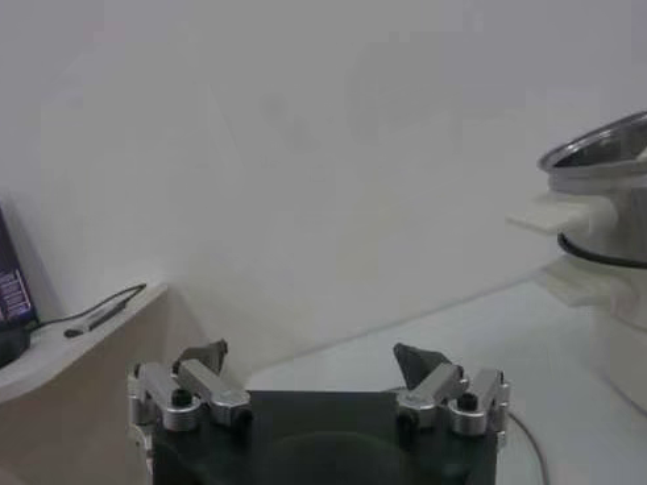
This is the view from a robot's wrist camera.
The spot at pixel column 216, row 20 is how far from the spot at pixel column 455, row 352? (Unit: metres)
Approximately 0.594 metres.
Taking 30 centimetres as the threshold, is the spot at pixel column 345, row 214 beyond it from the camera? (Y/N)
Y
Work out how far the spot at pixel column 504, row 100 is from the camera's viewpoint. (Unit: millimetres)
Somewhere near 657 millimetres.
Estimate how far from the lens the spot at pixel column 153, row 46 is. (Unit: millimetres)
Roughly 666 millimetres from the viewpoint.
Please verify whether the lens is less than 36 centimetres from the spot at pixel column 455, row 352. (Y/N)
N
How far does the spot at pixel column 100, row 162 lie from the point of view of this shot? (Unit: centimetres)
Maybe 70.6 centimetres.
